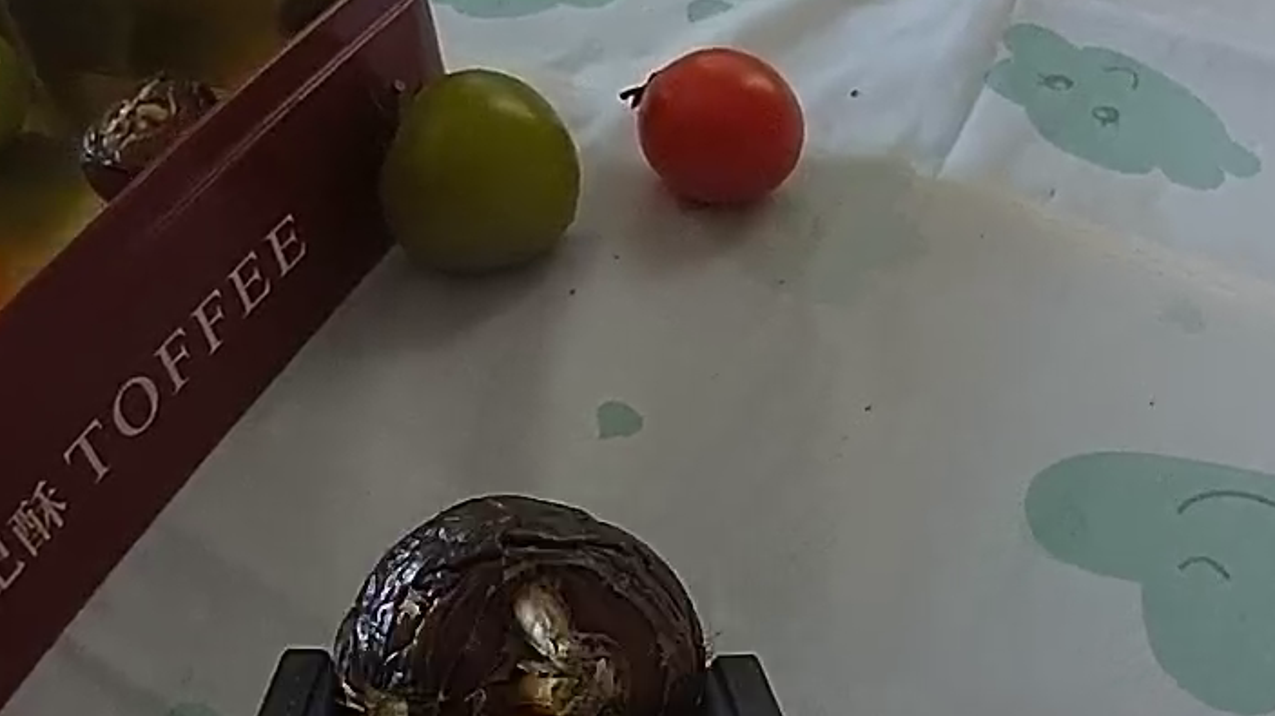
Moving the red tomato at column 715, row 109 toward the wrinkled dark brown round fruit at column 525, row 657: up or down, as seen in the picture?
=> Down.
Toward which side of the frame must the red tomato at column 715, row 109 be moved to get to the green tomato at column 485, row 165? Say left or right.
=> Left.
Versus the green tomato at column 485, row 165, is the wrinkled dark brown round fruit at column 525, row 657 closer or farther in camera depth?
=> Closer.
In terms of width, is the green tomato at column 485, row 165 larger than 0.06 metres?
=> No.
